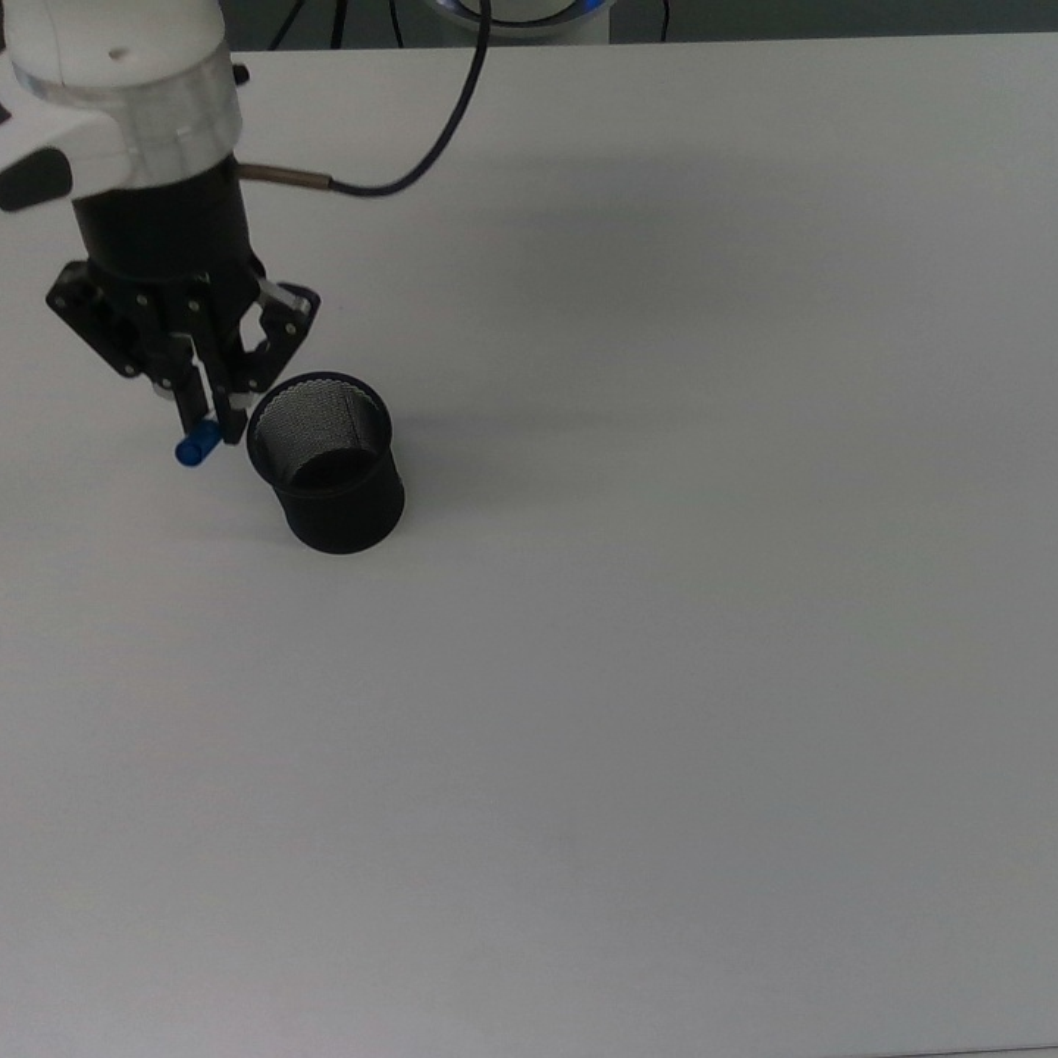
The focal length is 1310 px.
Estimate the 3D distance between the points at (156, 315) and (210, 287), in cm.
3.4
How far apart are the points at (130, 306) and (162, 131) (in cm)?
12.2
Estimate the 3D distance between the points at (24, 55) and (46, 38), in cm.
1.8
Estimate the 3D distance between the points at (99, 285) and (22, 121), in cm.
12.3
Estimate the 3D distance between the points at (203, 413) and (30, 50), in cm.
24.3
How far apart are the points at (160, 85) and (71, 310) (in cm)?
16.9
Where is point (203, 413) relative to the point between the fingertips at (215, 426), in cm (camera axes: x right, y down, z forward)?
-0.7, -0.7, 0.2
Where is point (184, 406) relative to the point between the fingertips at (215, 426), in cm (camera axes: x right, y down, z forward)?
-0.8, -0.9, -2.5
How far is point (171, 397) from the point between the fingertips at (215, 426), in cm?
3.2
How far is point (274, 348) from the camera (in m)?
0.658
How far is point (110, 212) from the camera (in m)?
0.575
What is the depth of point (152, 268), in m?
0.596
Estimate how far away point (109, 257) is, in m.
0.596
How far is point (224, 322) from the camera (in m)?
0.650
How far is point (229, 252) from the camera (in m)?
0.614
